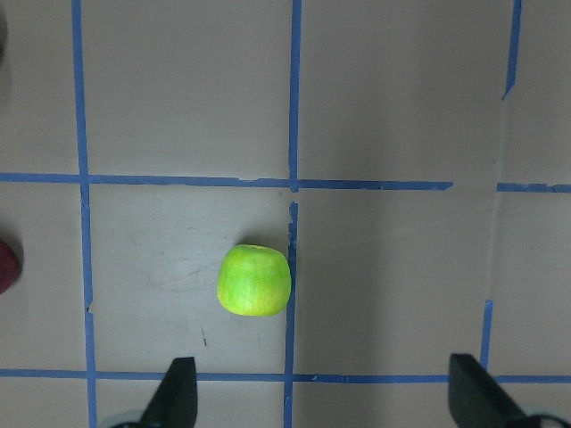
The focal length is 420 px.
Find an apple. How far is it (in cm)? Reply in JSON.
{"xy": [254, 276], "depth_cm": 43.5}
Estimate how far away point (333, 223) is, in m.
0.488
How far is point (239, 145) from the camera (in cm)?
46.9
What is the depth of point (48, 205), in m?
0.478
